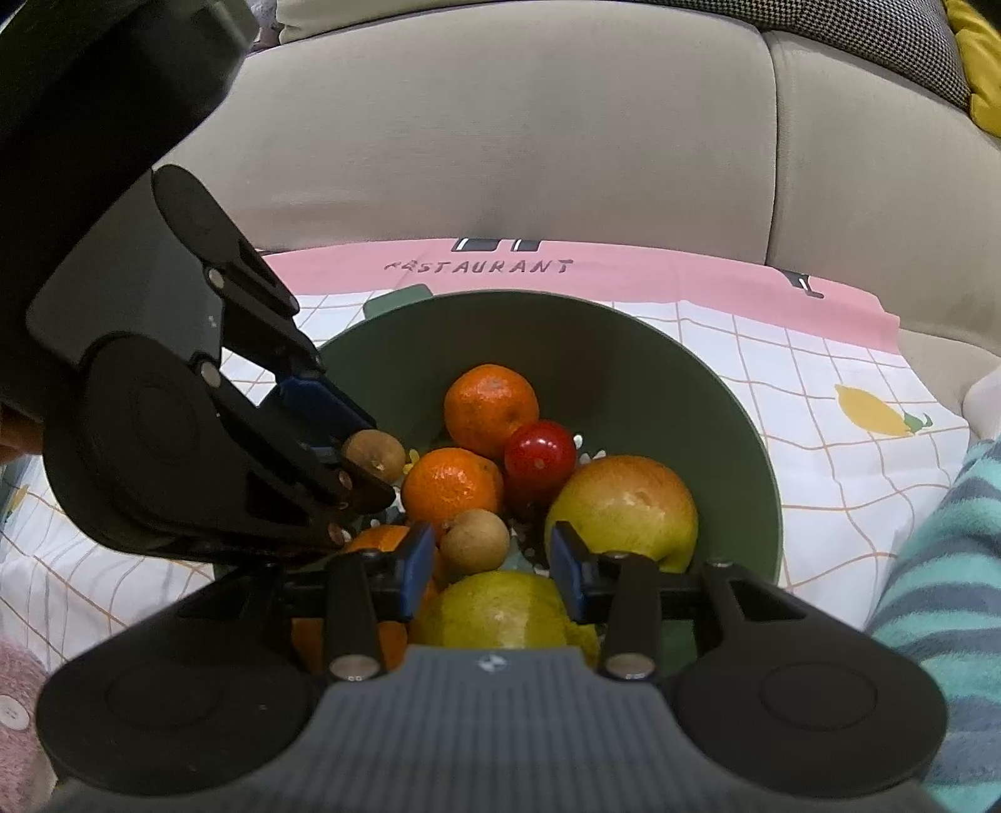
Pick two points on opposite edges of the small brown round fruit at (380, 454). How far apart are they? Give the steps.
Actual size: about 2.5 cm
Edge pixels: (351, 436), (403, 469)
Size in the image = sqrt((403 - 351)^2 + (469 - 436)^2) = 62 px
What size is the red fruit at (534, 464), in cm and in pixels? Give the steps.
Actual size: about 3.3 cm
Edge pixels: (514, 492), (562, 426)
Size in the image = sqrt((562 - 514)^2 + (492 - 426)^2) = 82 px
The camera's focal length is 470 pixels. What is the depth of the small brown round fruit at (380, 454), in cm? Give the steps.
Distance = focal length * actual size / size in the image = 470 * 2.5 / 62 = 19.0 cm
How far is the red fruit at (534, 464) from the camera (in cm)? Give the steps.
Distance = focal length * actual size / size in the image = 470 * 3.3 / 82 = 18.9 cm
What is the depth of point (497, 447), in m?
0.21
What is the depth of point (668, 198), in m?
0.39
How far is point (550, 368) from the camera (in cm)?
22.3
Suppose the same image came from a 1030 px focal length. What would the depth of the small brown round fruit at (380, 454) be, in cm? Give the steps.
Distance = focal length * actual size / size in the image = 1030 * 2.5 / 62 = 41.5 cm
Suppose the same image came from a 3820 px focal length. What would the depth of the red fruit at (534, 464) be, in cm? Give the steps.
Distance = focal length * actual size / size in the image = 3820 * 3.3 / 82 = 153.7 cm
